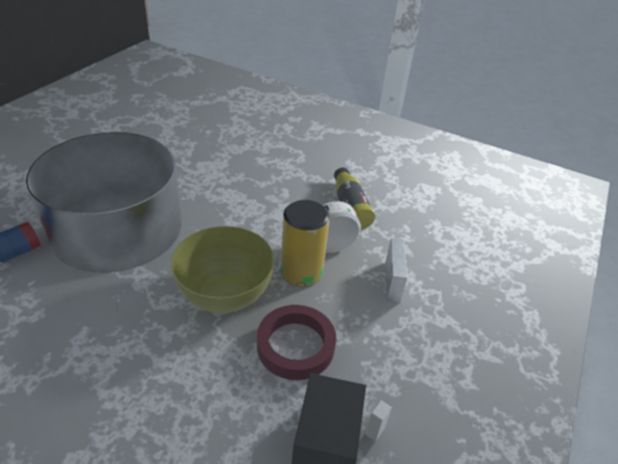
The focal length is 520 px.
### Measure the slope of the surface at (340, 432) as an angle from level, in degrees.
0

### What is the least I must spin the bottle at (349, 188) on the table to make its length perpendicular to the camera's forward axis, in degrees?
77

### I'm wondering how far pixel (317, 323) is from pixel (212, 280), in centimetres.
17.6

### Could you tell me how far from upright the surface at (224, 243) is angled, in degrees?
21

